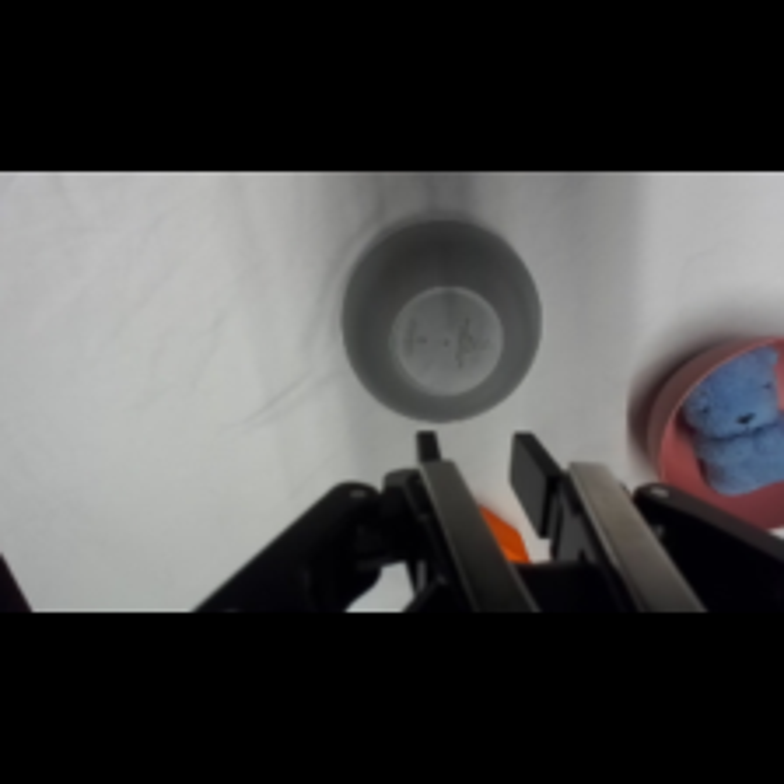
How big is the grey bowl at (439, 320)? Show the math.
Real size: about 16.7 cm
Edges: (442, 222), (442, 421)
Size in the image = 421 - 222 = 199 px
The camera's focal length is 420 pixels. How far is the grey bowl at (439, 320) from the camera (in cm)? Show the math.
Depth = focal length * real size / size in the image = 420 * 16.7 / 199 = 35.2 cm
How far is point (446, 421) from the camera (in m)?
0.385
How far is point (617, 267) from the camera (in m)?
0.363
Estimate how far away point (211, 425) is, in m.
0.416
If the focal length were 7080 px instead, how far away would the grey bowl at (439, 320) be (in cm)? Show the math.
Depth = focal length * real size / size in the image = 7080 * 16.7 / 199 = 594.2 cm
